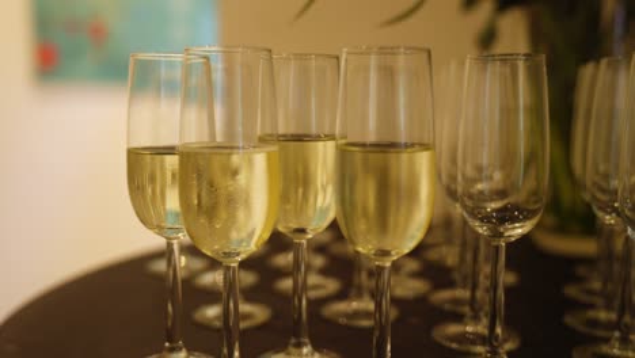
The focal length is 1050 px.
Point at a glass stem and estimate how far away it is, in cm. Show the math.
Position in the image: (172, 300)
Edge pixels: (172, 240), (174, 353)
Size in pixels = √((174 - 172)² + (353 - 240)²) = 113 px
Real size ≈ 6.8 cm
Distance = focal length × real size / size in pixels = 1050 × 6.8 / 113 = 63.2 cm
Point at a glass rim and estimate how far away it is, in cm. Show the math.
Position in the image: (386, 50)
Edge pixels: (342, 50), (430, 52)
Size in pixels = √((430 - 342)² + (52 - 50)²) = 88 px
Real size ≈ 4.8 cm
Distance = focal length × real size / size in pixels = 1050 × 4.8 / 88 = 57.3 cm
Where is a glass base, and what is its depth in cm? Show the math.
Position in the image: (471, 338)
Edge pixels: (432, 334), (518, 342)
Size in pixels = √((518 - 432)² + (342 - 334)²) = 86 px
Real size ≈ 5.6 cm
Distance = focal length × real size / size in pixels = 1050 × 5.6 / 86 = 68.4 cm
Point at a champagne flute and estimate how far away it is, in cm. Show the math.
Position in the image: (603, 187)
Edge pixels: (597, 334), (611, 57)
Size in pixels = √((611 - 597)² + (334 - 57)²) = 277 px
Real size ≈ 18.2 cm
Distance = focal length × real size / size in pixels = 1050 × 18.2 / 277 = 69.0 cm
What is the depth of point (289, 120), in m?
0.646
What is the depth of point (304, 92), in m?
0.645
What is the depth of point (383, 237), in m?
0.570
